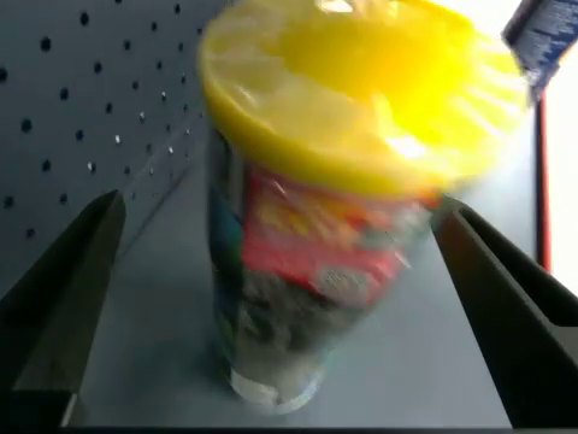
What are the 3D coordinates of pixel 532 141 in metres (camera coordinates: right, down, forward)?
(0.241, -0.075, 0.420)

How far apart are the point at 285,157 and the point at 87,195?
194mm

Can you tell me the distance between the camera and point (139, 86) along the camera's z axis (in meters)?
0.241

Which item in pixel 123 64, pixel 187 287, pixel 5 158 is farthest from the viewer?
pixel 187 287

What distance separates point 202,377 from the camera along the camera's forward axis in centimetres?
23.7

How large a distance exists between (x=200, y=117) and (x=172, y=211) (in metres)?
0.087

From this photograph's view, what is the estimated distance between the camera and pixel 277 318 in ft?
0.413

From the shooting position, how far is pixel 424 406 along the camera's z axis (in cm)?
24.3

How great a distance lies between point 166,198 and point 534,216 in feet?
1.012

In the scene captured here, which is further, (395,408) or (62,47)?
(395,408)

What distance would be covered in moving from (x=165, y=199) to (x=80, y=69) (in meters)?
0.145

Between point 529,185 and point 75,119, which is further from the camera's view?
point 529,185

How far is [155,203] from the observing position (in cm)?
30.6

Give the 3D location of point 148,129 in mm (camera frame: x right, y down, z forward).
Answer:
(-97, -60, 266)

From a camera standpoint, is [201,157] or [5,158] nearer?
[5,158]

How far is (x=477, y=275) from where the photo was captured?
0.104m

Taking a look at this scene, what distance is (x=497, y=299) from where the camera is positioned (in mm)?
96

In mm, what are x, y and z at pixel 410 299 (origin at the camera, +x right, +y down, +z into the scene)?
(84, 59, 288)

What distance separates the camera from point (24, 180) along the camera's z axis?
6.95 inches

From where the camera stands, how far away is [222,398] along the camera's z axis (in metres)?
0.232

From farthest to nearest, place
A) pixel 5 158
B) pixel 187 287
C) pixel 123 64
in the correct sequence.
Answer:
1. pixel 187 287
2. pixel 123 64
3. pixel 5 158

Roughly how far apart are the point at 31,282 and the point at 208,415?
0.178 metres

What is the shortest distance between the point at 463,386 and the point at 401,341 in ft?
0.140
